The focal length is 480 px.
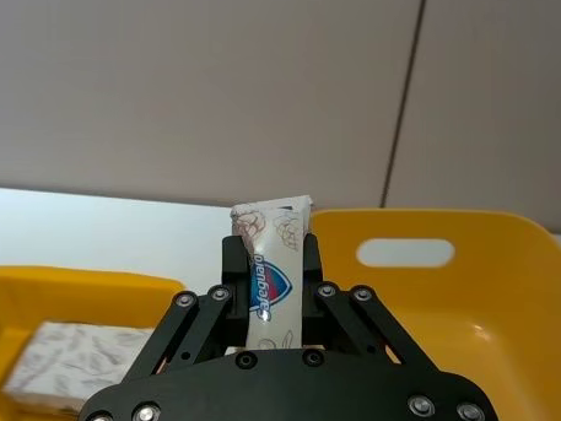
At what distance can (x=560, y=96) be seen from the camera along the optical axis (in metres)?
0.48

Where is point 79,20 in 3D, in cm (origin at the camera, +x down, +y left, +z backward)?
(-18.2, 19.2, -43.7)

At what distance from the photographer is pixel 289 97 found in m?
0.48

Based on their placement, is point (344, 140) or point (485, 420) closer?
point (485, 420)

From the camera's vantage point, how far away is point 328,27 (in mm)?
439

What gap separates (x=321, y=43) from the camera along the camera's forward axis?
0.45m

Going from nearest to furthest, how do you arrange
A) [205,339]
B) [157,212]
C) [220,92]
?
[205,339] < [220,92] < [157,212]

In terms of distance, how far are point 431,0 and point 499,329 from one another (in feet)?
0.98

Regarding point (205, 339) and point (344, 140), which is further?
point (344, 140)

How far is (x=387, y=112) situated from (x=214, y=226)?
0.22m

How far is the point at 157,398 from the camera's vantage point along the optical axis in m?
0.11

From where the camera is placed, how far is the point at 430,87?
1.561 feet

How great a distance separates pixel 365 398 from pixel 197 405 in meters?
0.04

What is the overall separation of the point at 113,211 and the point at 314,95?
0.861 feet

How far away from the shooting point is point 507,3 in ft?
1.38

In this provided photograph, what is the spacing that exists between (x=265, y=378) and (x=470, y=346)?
1.240 ft

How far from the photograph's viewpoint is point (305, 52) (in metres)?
0.46

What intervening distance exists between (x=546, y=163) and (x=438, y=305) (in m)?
0.21

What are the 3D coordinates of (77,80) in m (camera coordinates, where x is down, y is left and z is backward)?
(-0.135, 0.209, -0.478)

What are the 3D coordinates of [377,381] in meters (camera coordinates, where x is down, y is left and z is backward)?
(0.040, -0.023, -0.117)

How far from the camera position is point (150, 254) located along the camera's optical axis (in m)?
0.50

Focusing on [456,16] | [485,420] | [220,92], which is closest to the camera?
[485,420]
